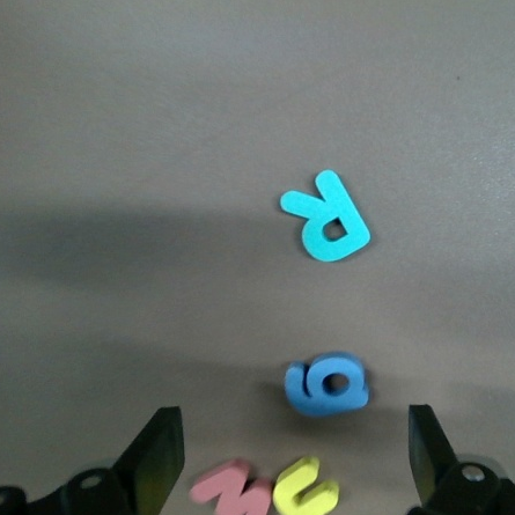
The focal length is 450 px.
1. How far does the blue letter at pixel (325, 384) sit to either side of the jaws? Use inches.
right: 0.4 inches
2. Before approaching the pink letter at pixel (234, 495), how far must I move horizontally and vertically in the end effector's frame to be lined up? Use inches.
left: 1.1 inches, down: 1.9 inches
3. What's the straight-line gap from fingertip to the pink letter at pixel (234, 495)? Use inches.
approximately 2.4 inches
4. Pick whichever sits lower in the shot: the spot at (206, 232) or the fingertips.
the fingertips
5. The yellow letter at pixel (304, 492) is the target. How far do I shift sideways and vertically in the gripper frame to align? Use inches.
right: 0.1 inches, down: 1.9 inches
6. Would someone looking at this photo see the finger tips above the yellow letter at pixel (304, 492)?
yes
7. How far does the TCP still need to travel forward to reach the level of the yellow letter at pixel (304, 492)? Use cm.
approximately 2.8 centimeters
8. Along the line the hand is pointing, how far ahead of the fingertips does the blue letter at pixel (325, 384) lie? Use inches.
approximately 1.1 inches
